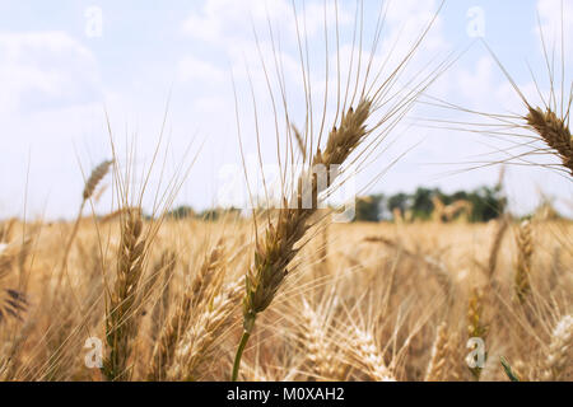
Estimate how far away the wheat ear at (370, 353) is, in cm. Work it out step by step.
Edge pixels: (354, 326), (384, 381)
Physical size ≈ 3.0 cm
Apparent size = sqrt((384 - 354)^2 + (381 - 326)^2) = 63 px
Focal length ≈ 1060 px
Depth = focal length * physical size / apparent size = 1060 * 3.0 / 63 = 50.5 cm
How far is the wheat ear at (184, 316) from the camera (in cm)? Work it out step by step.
Edge pixels: (222, 241), (149, 380)
Physical size ≈ 7.1 cm
Apparent size = sqrt((222 - 149)^2 + (380 - 241)^2) = 157 px
Depth = focal length * physical size / apparent size = 1060 * 7.1 / 157 = 47.9 cm
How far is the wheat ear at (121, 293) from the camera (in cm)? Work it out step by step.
Edge pixels: (135, 207), (112, 380)
Physical size ≈ 7.5 cm
Apparent size = sqrt((135 - 112)^2 + (380 - 207)^2) = 175 px
Depth = focal length * physical size / apparent size = 1060 * 7.5 / 175 = 45.4 cm
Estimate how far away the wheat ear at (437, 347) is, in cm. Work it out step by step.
Edge pixels: (446, 322), (431, 381)
Physical size ≈ 3.1 cm
Apparent size = sqrt((446 - 431)^2 + (381 - 322)^2) = 61 px
Depth = focal length * physical size / apparent size = 1060 * 3.1 / 61 = 53.9 cm
